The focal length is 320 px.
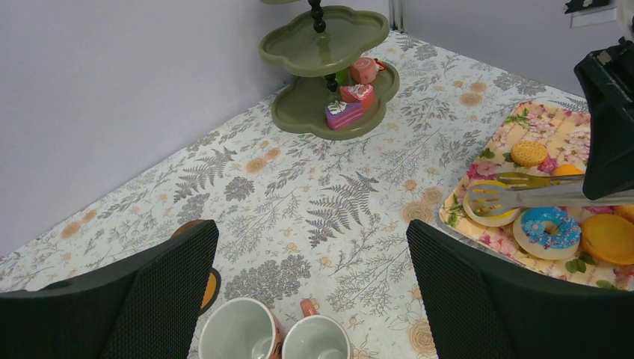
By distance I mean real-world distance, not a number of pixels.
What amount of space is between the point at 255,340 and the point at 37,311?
0.383 metres

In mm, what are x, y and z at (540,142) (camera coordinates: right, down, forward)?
(351, -64, 505)

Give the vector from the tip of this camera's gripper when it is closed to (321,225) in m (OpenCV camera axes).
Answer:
(0.006, 0.047, 0.354)

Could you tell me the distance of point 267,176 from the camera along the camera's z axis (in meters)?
0.596

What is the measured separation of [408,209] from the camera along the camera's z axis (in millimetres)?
486

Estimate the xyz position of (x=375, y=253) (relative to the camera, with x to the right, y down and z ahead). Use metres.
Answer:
(0.081, 0.099, 0.454)

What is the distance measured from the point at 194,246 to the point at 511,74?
27.64 inches

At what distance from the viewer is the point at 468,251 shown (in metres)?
0.102

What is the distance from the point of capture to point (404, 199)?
498 mm

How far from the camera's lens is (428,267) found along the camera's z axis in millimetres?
123

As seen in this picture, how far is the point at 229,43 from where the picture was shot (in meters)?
0.652

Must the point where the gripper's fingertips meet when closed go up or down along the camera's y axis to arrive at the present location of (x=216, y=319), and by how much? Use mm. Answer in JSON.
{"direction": "down", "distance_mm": 125}

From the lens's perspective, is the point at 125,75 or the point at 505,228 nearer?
the point at 505,228

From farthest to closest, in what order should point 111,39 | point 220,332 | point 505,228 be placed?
point 111,39 → point 505,228 → point 220,332

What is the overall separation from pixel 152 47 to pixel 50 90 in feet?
0.578

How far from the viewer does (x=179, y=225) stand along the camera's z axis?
56.8cm

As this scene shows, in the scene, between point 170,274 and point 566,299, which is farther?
point 170,274

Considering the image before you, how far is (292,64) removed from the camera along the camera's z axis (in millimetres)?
538

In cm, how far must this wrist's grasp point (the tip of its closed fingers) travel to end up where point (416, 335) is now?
30.1

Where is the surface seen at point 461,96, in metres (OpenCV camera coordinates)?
(0.275, -0.166, 0.615)

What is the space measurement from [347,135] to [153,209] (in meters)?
0.394

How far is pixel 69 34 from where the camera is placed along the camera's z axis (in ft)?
1.627

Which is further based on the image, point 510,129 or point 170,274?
point 510,129

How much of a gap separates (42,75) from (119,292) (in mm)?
615

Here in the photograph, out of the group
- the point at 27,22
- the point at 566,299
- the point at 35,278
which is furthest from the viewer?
the point at 35,278

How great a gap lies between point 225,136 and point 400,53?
0.449 metres

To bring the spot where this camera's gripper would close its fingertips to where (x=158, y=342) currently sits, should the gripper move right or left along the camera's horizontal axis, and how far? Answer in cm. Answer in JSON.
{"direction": "left", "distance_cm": 4.4}
